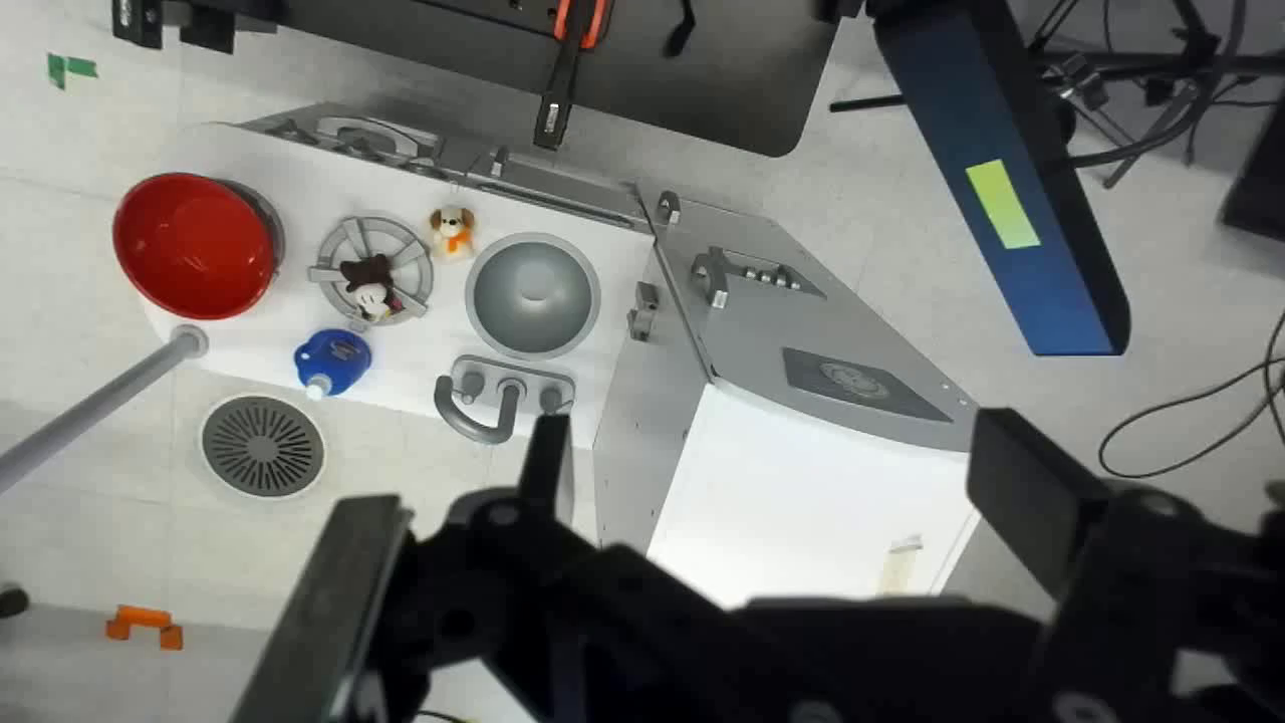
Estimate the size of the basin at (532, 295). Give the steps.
Physical size: about 15.4 cm
Edge pixels: (467, 295), (595, 295)
Size in the image = 595 - 467 = 128 px
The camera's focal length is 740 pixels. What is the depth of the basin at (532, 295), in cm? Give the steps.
Depth = focal length * physical size / size in the image = 740 * 15.4 / 128 = 89.0 cm
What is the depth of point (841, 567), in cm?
58.8
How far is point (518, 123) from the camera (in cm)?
124.2
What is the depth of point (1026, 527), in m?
0.141
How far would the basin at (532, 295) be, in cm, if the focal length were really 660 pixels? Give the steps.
Depth = focal length * physical size / size in the image = 660 * 15.4 / 128 = 79.4 cm
